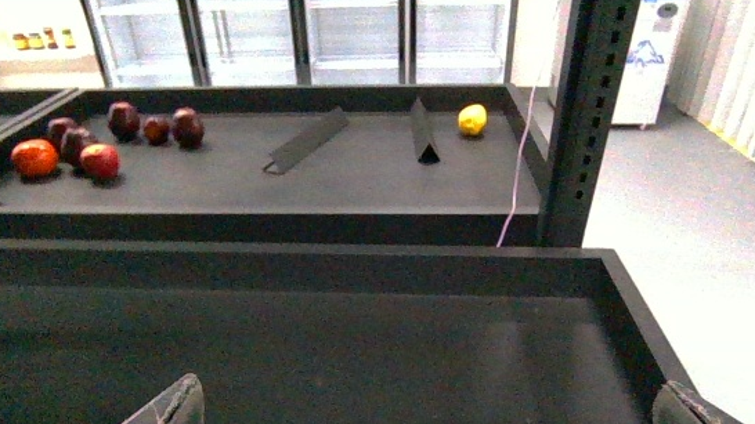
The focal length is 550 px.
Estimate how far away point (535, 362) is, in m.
0.69
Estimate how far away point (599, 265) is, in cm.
77.5
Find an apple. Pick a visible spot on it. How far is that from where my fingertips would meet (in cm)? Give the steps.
Where the fingertips would meet: at (426, 399), depth ≈ 10.0 cm
Apple: at (98, 158), depth ≈ 117.3 cm
Forward = object depth - fingertip depth = 117.3 - 10.0 = 107.3 cm
Right of the fingertips ≈ -61.7 cm
Down from the fingertips ≈ -27.6 cm
Straight-line distance = √(forward² + right² + down²) = √(107.3² + (-61.7)² + (-27.6)²) = 126.8 cm
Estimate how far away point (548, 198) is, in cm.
79.8
